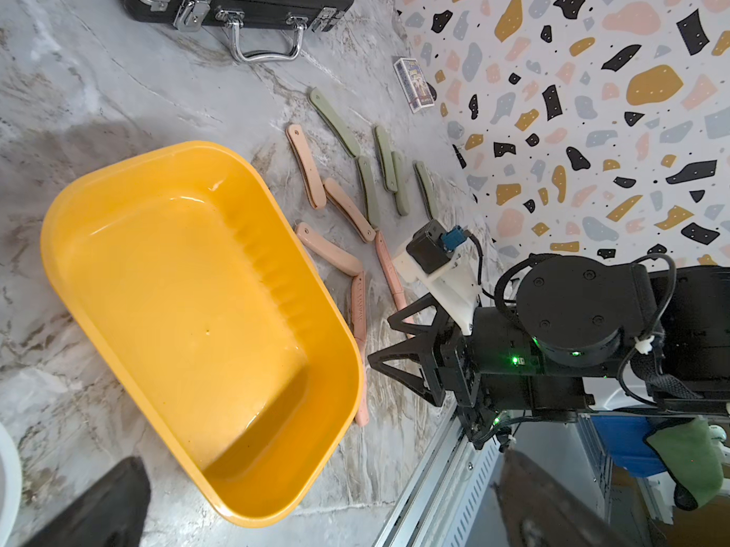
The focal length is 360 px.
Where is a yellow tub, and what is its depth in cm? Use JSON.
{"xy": [183, 274], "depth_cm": 29.2}
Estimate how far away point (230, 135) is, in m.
0.361
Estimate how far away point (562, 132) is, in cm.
64.5
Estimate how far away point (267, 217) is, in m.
0.301
